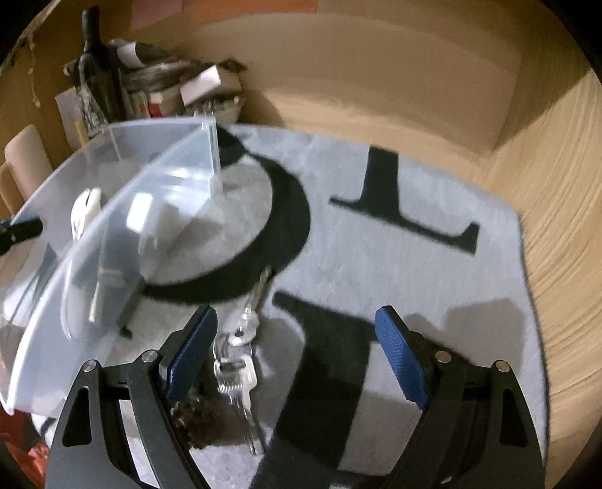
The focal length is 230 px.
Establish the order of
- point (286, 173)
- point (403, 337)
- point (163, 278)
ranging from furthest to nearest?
point (286, 173) > point (163, 278) > point (403, 337)

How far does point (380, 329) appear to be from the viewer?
0.348 ft

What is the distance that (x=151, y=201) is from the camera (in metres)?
0.133

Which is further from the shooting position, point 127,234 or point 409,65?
point 409,65

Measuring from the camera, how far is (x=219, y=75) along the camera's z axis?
245 mm

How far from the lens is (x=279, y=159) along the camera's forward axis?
0.257 m

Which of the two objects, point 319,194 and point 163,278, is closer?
point 163,278

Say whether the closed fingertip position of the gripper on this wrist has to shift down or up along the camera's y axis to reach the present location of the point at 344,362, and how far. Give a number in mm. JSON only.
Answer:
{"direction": "down", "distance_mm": 31}

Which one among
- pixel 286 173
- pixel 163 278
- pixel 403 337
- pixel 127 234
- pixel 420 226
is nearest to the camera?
pixel 403 337

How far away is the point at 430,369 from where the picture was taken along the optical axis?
0.062m

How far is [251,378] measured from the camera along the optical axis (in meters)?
0.116

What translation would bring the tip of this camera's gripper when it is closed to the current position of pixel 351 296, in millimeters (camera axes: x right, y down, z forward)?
(38, -4, 25)

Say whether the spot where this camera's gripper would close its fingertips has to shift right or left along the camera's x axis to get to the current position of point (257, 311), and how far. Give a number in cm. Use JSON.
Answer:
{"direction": "left", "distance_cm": 2.5}

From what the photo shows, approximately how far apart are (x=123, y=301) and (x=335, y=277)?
153mm

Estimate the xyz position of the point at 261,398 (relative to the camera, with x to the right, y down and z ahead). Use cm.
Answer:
(-1.9, 8.3, 10.9)

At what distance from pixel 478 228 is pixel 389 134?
0.199 m

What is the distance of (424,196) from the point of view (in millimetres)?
230

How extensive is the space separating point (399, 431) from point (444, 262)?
0.471 feet

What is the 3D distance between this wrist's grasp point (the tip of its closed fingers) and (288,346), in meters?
0.022

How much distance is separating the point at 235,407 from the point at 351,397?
0.066 metres

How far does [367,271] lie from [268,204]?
10.6 centimetres

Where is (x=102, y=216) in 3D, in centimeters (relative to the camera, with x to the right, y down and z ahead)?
(-10.4, -1.8, 9.3)

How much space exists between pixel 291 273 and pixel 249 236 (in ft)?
0.158

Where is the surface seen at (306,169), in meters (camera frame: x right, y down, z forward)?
(0.013, -0.089, 0.246)

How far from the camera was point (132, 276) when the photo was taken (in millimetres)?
131

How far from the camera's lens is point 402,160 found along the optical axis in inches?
10.48

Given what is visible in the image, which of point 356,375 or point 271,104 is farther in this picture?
point 271,104
